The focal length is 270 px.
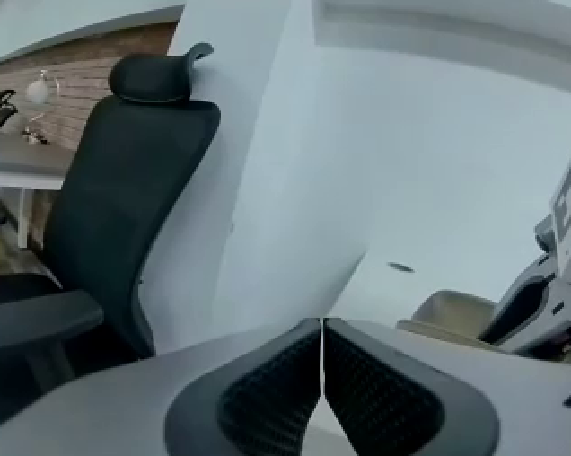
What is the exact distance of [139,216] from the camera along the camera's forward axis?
0.533 meters

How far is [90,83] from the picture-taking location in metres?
1.199

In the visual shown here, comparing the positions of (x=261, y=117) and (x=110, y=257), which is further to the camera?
(x=261, y=117)

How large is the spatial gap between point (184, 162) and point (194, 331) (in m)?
0.461

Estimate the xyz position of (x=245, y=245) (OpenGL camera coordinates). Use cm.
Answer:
(-10.9, -4.7, -73.8)

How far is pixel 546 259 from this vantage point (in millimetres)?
178

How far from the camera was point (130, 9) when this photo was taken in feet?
2.920

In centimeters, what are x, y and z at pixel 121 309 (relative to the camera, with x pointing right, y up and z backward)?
(-33.7, -17.5, -52.6)

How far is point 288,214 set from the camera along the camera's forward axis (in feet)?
2.642

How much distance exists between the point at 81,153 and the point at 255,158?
0.513 m

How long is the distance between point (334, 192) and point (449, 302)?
1.687ft

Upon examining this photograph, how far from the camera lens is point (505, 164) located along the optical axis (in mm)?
548

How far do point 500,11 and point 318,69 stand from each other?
54.8 cm

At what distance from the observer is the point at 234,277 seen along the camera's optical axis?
2.418 ft

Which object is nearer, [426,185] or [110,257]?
[110,257]

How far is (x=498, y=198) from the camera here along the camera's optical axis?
0.568 meters

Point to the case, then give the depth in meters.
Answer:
(453, 313), 0.258 meters

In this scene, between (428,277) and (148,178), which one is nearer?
(148,178)
